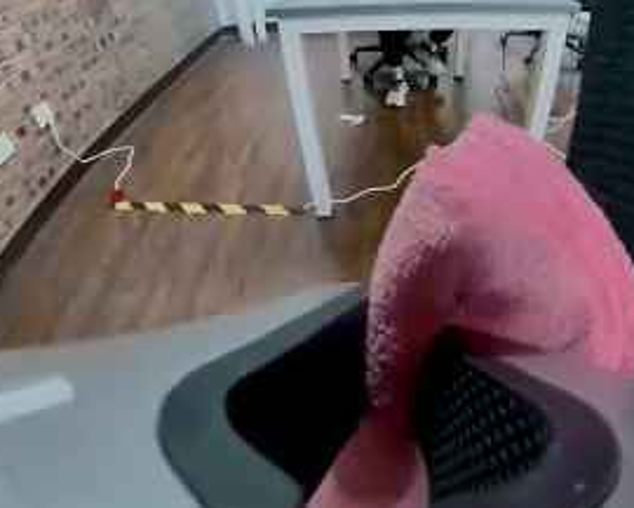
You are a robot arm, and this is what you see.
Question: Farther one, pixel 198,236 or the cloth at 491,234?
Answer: Pixel 198,236 is deeper.

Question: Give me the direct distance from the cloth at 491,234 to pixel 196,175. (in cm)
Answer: Roughly 164.8 cm.

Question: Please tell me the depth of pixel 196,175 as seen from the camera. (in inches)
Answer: Somewhere near 62.6 in.

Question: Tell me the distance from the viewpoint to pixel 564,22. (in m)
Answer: Estimated at 0.604 m.

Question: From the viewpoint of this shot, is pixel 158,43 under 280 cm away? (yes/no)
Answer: yes

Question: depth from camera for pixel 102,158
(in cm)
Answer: It's roughly 177.8 cm from the lens.

